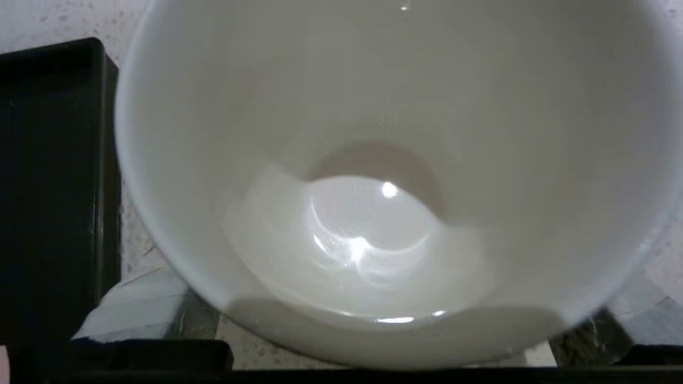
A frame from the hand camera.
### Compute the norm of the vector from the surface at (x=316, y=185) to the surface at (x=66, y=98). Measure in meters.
0.125 m

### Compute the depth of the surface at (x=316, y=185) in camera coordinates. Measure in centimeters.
12.7 cm

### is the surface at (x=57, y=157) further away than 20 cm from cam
Nope

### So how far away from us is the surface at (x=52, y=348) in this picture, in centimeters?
13.2 cm

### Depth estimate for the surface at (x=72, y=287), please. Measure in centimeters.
13.7 cm

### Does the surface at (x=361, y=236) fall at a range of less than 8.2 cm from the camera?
Nope

